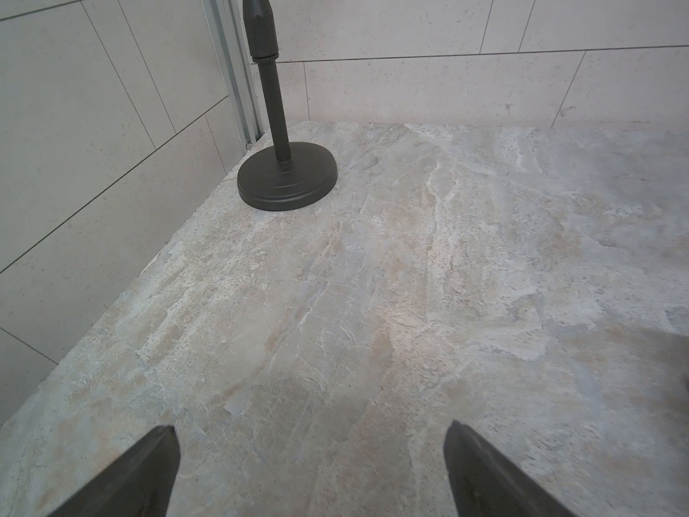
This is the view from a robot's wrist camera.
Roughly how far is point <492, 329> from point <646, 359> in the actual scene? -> Best guess: 79mm.
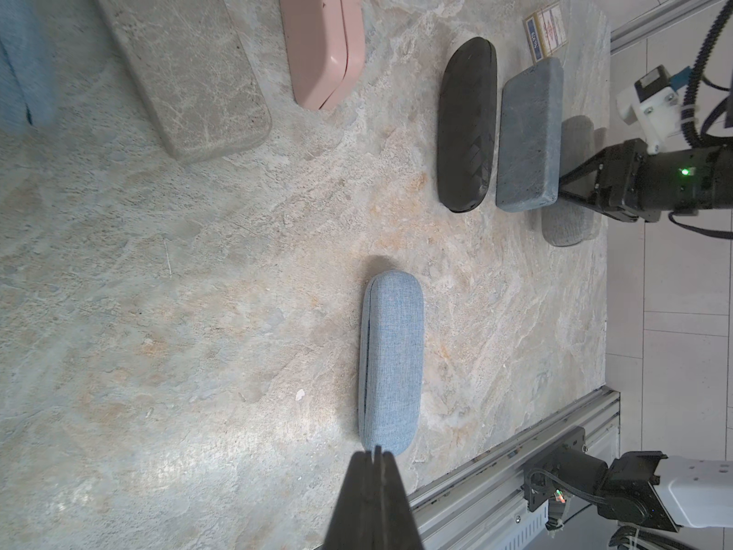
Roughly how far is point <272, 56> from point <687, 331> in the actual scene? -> Best guess: 796mm.
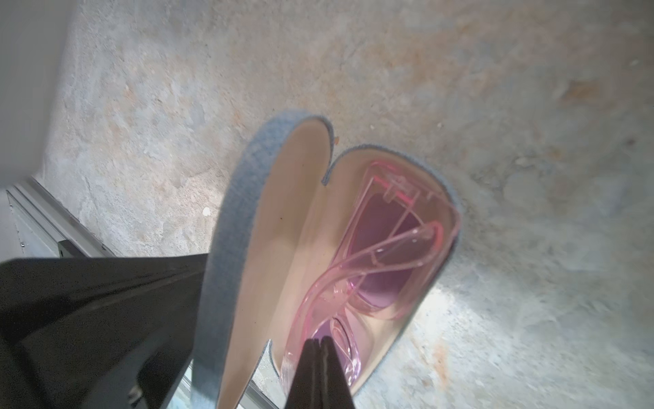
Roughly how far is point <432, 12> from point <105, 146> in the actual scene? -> Best guess: 310mm.
